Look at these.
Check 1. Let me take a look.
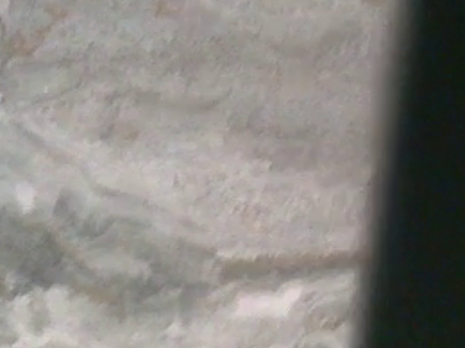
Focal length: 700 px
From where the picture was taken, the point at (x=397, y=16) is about 31.6 cm away.
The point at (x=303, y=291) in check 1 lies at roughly 34.2 cm from the camera.
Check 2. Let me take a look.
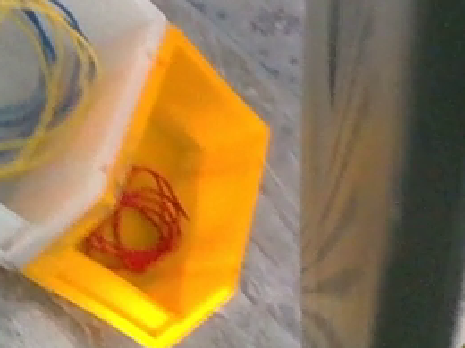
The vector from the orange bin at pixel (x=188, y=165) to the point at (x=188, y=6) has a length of 15.4 cm.
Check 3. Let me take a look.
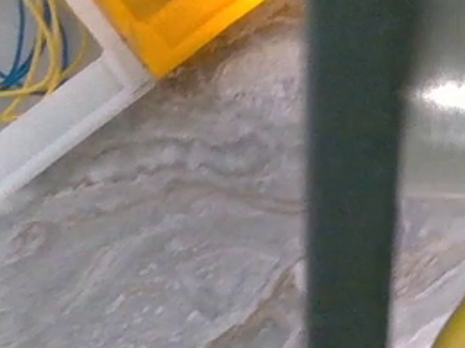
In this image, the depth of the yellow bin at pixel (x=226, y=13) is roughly 38.2 cm.
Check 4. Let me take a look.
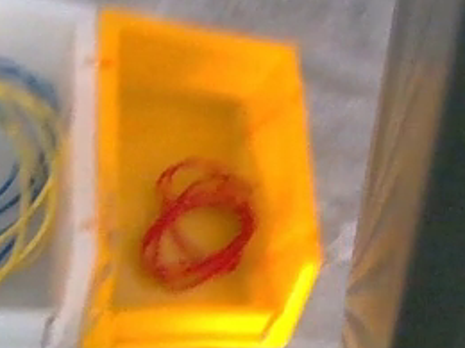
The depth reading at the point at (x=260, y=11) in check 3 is 41.6 cm.
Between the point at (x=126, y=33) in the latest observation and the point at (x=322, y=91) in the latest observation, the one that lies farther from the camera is the point at (x=322, y=91) in the latest observation.
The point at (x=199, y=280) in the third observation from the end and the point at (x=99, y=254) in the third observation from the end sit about 6.9 cm from each other.
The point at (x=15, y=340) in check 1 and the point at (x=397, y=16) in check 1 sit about 25.8 cm from each other.
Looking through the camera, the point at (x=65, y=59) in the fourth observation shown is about 39.1 cm away.
